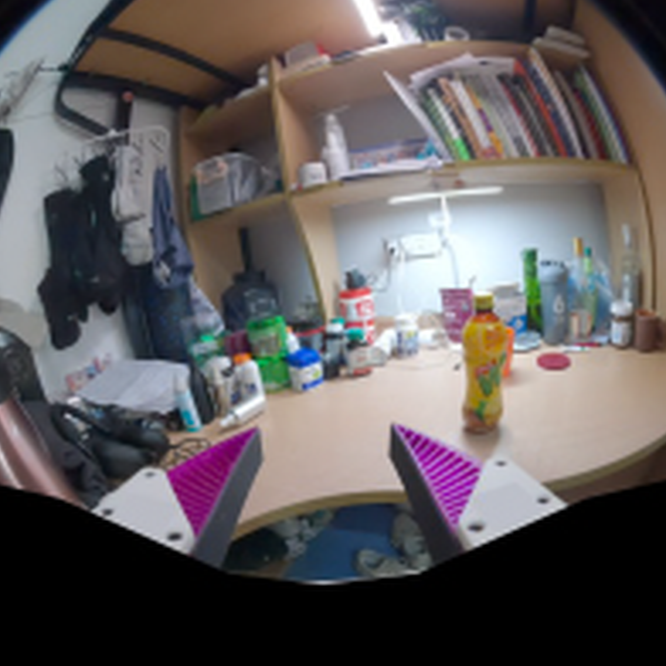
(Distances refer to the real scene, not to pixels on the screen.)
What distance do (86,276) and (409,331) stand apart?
0.82 meters

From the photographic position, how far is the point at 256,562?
670mm

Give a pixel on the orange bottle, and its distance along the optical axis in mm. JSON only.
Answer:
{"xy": [487, 368], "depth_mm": 376}

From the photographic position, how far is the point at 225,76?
65.0 centimetres

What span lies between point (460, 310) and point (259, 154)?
3.171ft

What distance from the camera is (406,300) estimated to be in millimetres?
1038

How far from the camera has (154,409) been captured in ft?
1.57

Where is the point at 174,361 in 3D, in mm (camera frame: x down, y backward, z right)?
(83, -713, -420)

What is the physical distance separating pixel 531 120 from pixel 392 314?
81.2 cm

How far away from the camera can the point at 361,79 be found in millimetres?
618

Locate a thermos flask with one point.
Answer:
[11, 440]

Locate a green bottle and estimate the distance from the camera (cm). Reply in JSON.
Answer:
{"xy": [531, 290], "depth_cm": 70.0}

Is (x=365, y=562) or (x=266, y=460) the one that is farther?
(x=365, y=562)

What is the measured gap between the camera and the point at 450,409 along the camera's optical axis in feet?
1.62

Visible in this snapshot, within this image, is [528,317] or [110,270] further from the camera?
[528,317]

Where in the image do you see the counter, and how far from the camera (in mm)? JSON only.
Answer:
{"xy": [344, 446], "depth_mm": 447}

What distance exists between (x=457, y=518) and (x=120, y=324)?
869 mm

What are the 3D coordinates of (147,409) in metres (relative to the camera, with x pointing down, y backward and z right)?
(0.154, -0.479, -0.355)

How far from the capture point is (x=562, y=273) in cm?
55.8

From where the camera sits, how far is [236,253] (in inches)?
41.13
